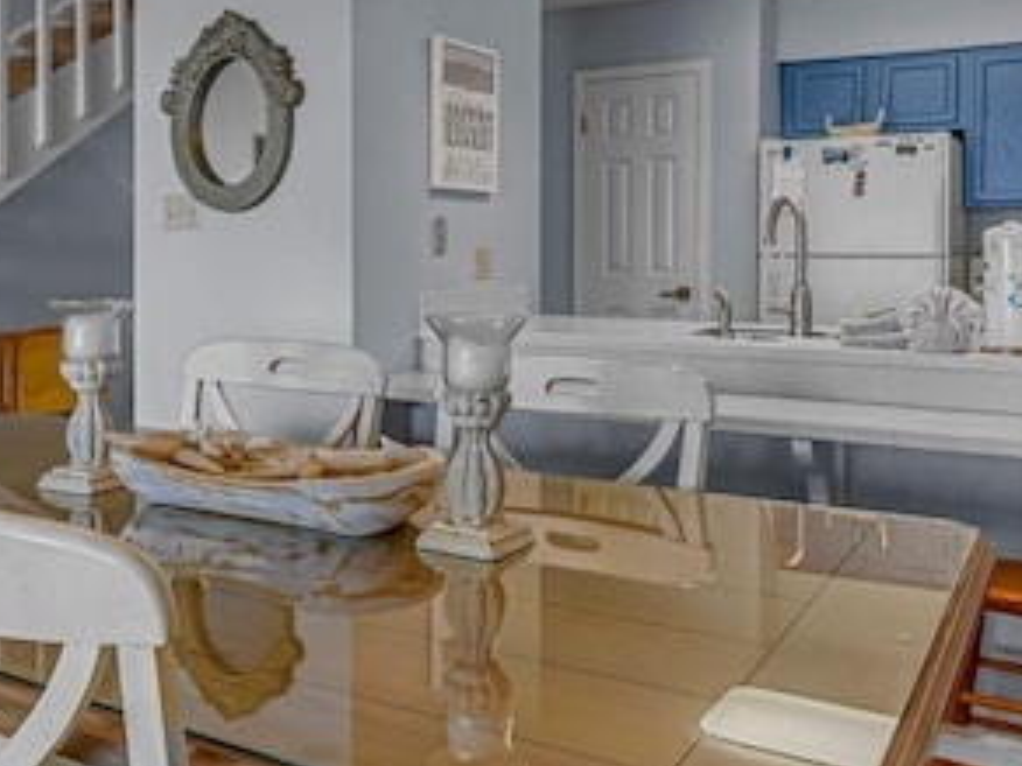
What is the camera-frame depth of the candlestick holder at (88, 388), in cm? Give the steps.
Edge pixels: (90, 299), (79, 501)
True size across the view ≈ 30.6 cm
Size in pixels = √((90 − 79)² + (501 − 299)²) = 202 px
Focal length ≈ 1210 px
Distance from the camera = focal length × true size / size in pixels = 1210 × 30.6 / 202 = 183.3 cm
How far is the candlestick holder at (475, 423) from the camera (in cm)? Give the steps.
Edge pixels: (475, 314), (475, 562)
True size across the view ≈ 29.7 cm
Size in pixels = 562 − 314 = 248 px
Distance from the camera = focal length × true size / size in pixels = 1210 × 29.7 / 248 = 144.9 cm
